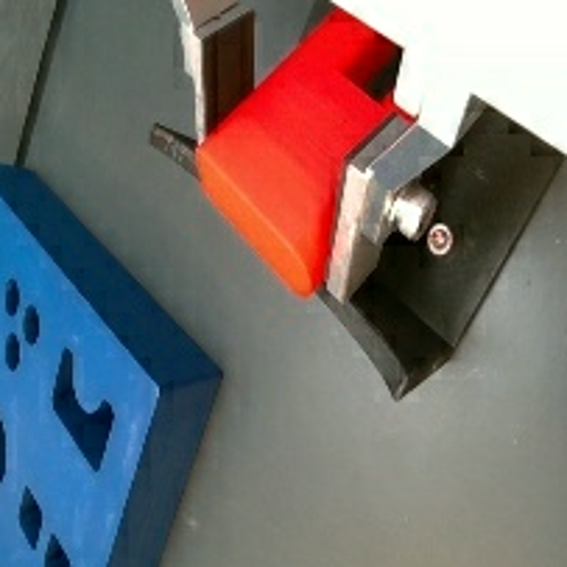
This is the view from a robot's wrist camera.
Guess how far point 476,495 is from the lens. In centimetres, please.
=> 18.2cm, roughly.
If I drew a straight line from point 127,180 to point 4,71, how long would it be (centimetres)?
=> Roughly 13.6cm in a straight line.
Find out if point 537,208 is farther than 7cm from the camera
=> yep
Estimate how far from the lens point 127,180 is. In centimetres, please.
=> Somewhere near 28.7cm.
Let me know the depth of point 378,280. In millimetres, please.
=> The depth is 196mm.
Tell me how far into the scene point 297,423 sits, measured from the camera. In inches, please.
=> I'd estimate 8.8in.
